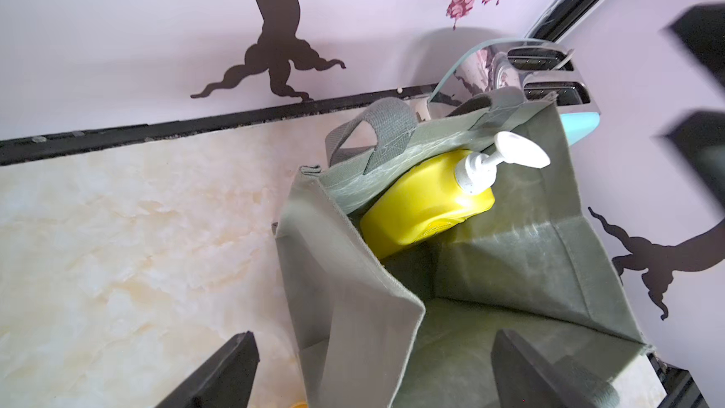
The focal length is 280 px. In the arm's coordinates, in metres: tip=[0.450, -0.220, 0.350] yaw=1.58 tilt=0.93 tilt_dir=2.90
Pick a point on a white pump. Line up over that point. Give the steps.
White pump: pixel (477, 173)
Going straight down, the gripper lands at: (299, 331)
Gap right in the image ≈ 0.132 m
Gap up in the image ≈ 0.128 m
Image right, in the arm's axes = (cos(yaw), sin(yaw)) = (cos(1.58), sin(1.58)) = (-0.009, 1.000)
Image up, in the arm's axes = (-sin(yaw), cos(yaw)) = (-1.000, -0.009)
Move = gap right × image right + gap up × image up = 0.132 × (-0.009, 1.000) + 0.128 × (-1.000, -0.009) = (-0.129, 0.131) m
Target = tip + move = (0.450, -0.220) + (-0.129, 0.131) = (0.321, -0.089) m
Distance to move = √((-0.129)² + 0.131²) = 0.184 m
Lined up before moving (within 0.02 m)? 0.184 ≥ 0.02, so no
